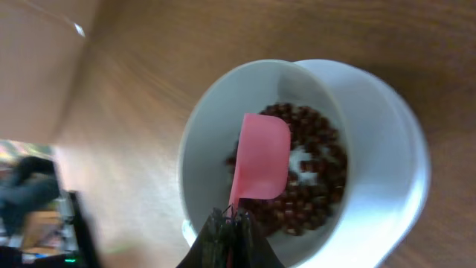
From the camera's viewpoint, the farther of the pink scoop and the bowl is the bowl.
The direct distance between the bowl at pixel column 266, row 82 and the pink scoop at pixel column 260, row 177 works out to 7 centimetres.
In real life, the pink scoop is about 4 centimetres long.
